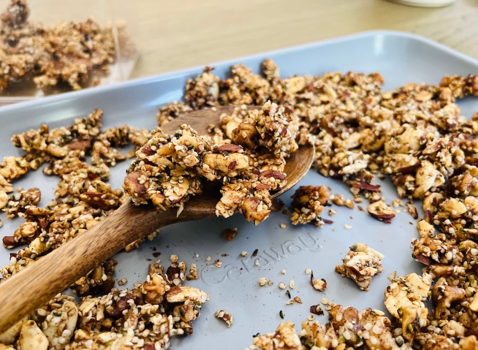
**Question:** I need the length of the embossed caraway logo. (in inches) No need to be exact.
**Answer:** 2

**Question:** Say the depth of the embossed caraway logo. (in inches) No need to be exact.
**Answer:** 9

